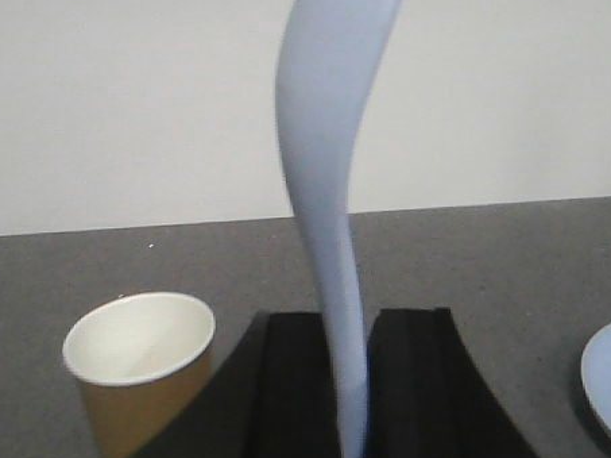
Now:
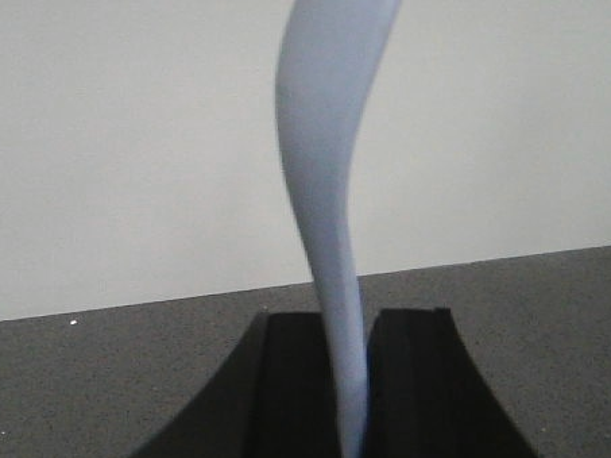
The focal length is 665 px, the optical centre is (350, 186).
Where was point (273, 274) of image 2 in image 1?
hidden
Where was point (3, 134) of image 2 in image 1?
[119, 79]
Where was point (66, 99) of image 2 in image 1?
[167, 53]
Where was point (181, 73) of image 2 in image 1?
[254, 35]
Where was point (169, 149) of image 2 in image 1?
[242, 96]
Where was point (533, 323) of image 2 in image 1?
[532, 248]
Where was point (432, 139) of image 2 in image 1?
[455, 97]
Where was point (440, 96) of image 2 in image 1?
[462, 61]
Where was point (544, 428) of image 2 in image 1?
[527, 314]
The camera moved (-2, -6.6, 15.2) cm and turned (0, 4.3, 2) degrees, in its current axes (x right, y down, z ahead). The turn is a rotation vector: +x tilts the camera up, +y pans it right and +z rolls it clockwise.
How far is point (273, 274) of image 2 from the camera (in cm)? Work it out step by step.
In image 1: hidden, so can't triangulate
Depth ≈ 70.3 cm
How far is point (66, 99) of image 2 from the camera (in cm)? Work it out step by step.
In image 1: (167, 53)
Lens distortion: small
Corrected for the turn = (167, 53) rotated by (0, -4.3, -2) degrees = (107, 57)
Disparity in y = 57 - 99 = -42 px
Pixels from centre = 57 - 186 = -129 px
Depth = (focal length * move down - pixels from centre * move ahead) / disparity = (665 * (-6.6) - (-129) * 15.2) / (-42) = (-4389 - (-1960.8)) / (-42) = -2428.2 / (-42) = 57.8 cm
